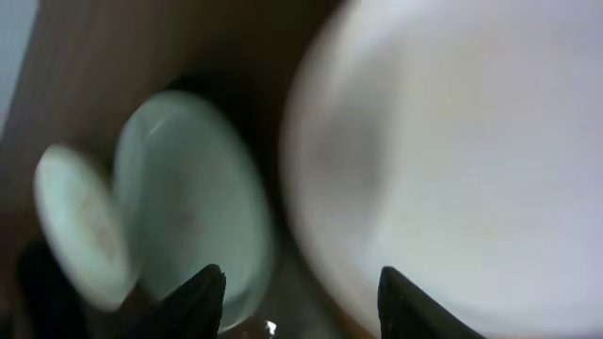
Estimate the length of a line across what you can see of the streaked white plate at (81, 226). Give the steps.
Actual size ≈ 20.0 cm
Opposite edges: (51, 145), (112, 309)
Size in the image = √((112 - 51)² + (309 - 145)²) = 175 px
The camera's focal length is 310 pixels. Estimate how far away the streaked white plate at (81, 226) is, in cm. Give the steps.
Distance = focal length × actual size / size in the image = 310 × 20.0 / 175 = 35.4 cm
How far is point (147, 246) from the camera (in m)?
0.320
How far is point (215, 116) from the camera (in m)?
0.233
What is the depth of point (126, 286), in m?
0.344
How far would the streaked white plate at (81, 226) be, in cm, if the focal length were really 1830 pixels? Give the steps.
Distance = focal length × actual size / size in the image = 1830 × 20.0 / 175 = 209.1 cm
